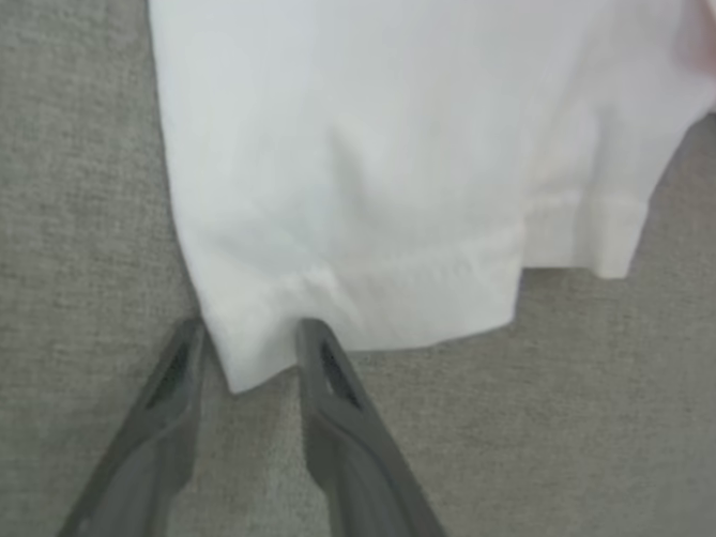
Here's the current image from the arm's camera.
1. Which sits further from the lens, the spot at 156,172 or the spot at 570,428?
The spot at 570,428
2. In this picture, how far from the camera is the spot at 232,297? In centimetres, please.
8.9cm
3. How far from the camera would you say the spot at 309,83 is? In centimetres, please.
9.1cm
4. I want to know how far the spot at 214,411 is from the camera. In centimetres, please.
9.0cm
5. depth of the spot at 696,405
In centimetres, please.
17.7cm
